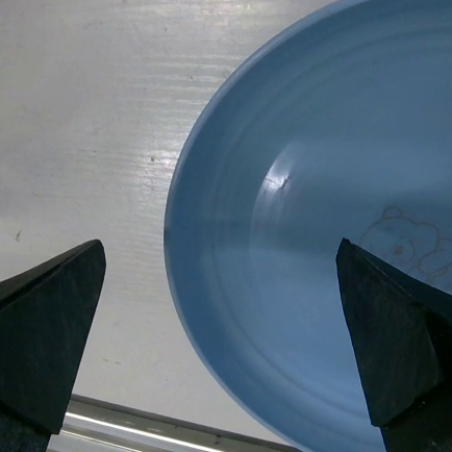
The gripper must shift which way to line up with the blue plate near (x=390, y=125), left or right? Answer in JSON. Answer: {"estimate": "right"}
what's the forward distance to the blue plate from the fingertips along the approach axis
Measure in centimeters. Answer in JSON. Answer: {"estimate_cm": 3.9}
